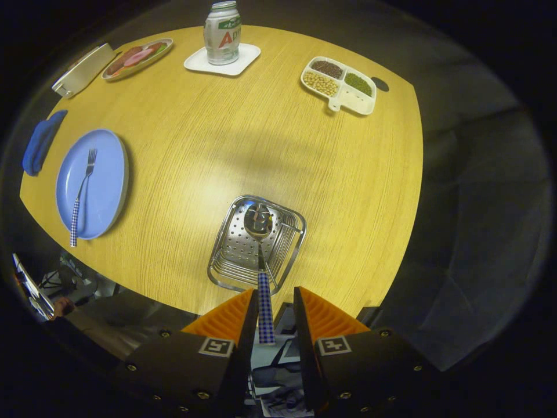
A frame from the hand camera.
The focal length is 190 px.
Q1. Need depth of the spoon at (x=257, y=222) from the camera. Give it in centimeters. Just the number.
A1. 26.7

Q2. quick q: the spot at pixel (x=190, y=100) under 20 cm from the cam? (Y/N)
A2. N.

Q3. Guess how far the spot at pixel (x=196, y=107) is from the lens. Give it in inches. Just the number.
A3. 10.3

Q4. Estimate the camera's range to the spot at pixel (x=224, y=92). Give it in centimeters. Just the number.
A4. 26.8

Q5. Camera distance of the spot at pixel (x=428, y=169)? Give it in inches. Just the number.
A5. 13.5

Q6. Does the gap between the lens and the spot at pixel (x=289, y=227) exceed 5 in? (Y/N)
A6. Y.

